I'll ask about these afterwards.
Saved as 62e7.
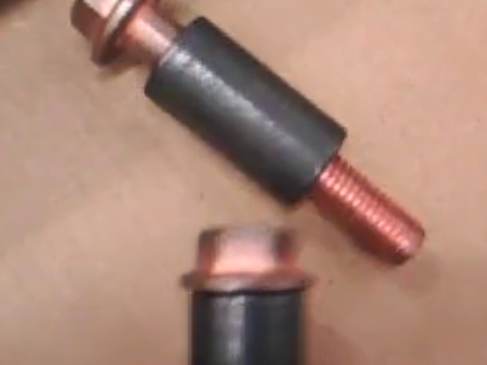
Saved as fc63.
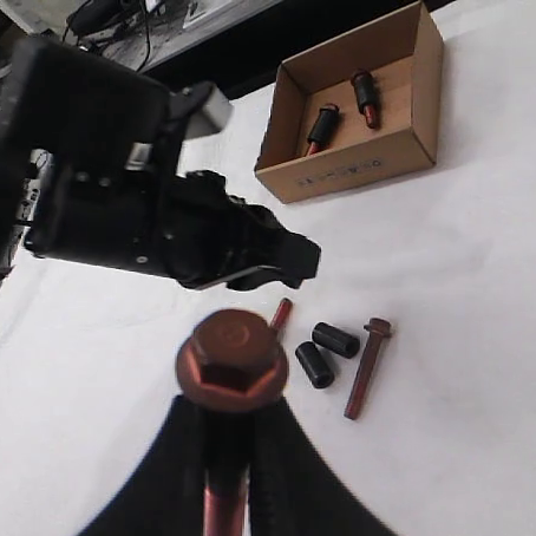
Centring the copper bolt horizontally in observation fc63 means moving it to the left.
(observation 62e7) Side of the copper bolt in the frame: left.
